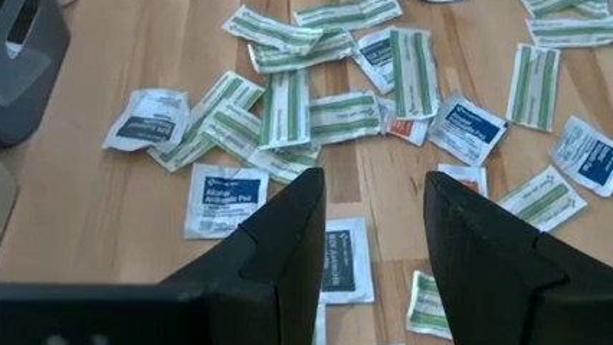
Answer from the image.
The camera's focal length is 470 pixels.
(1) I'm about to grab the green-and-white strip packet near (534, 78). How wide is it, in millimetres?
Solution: 36 millimetres.
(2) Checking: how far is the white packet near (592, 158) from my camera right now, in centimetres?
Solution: 33.2 centimetres.
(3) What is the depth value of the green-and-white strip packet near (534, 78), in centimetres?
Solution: 37.1 centimetres.
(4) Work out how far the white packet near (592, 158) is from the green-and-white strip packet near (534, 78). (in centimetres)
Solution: 7.7 centimetres.
